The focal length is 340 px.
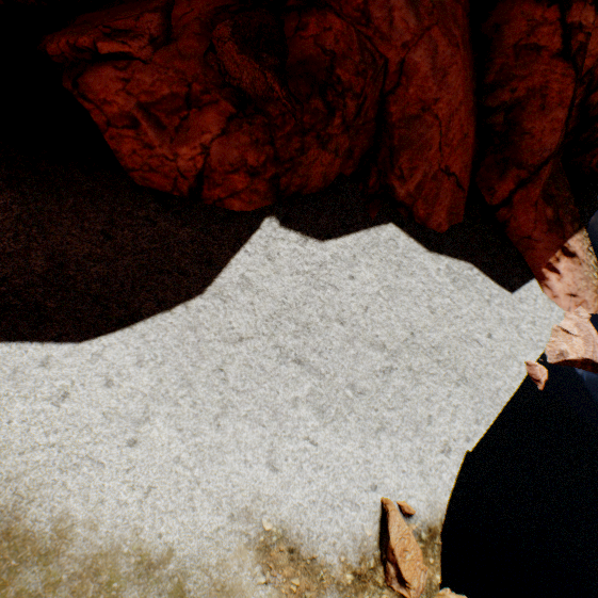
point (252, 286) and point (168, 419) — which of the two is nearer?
point (168, 419)

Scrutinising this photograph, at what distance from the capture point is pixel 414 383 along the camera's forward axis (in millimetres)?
8879

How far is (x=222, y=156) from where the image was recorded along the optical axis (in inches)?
307

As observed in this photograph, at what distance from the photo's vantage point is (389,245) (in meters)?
9.77

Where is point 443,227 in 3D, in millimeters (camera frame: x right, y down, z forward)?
(4600, -2288, 10878)

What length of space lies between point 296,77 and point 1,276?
794cm

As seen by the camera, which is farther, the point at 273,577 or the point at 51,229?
the point at 51,229

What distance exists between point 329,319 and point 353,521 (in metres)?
4.18

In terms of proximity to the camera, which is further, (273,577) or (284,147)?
(284,147)

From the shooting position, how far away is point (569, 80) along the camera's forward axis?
11.7m

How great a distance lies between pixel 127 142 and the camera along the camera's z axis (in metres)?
7.69

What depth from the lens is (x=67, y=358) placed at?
6.46 meters

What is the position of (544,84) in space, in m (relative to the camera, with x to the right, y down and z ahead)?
(8.48, -7.43, 11.71)

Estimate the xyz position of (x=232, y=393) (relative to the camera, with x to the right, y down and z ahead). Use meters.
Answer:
(-1.37, 1.95, 7.10)

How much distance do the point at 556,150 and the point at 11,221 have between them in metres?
17.2

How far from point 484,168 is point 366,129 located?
5.43 meters

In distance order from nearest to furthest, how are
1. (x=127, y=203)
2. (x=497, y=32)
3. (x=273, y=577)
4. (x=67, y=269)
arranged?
(x=273, y=577), (x=67, y=269), (x=127, y=203), (x=497, y=32)

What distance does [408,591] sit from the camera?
22.4 feet

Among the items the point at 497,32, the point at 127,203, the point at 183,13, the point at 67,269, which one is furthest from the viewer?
the point at 497,32

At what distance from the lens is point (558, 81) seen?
11687mm

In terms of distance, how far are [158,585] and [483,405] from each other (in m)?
8.54

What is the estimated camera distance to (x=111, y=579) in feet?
17.1

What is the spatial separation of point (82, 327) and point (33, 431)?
6.44 ft
